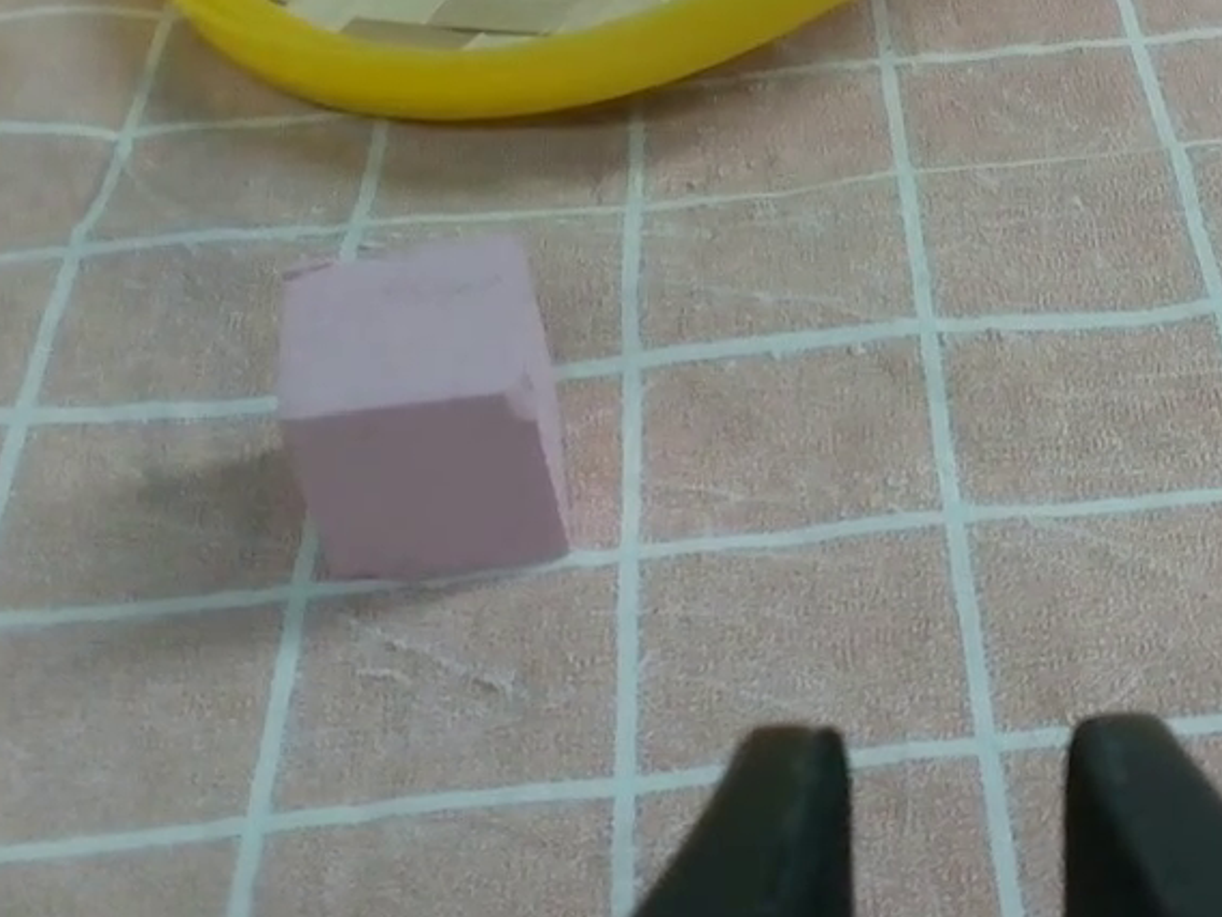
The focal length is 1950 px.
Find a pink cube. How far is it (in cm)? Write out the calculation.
Location: (422, 388)
Edge pixels: (399, 253), (442, 575)
Apparent span = √((442 − 399)² + (575 − 253)²) = 325 px
Physical span ≈ 4.7 cm
Distance from the camera = focal length × physical span ÷ apparent span = 1950 × 4.7 ÷ 325 = 28.2 cm
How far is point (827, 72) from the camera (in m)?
0.371
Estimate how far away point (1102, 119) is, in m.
0.355
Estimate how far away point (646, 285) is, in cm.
32.5
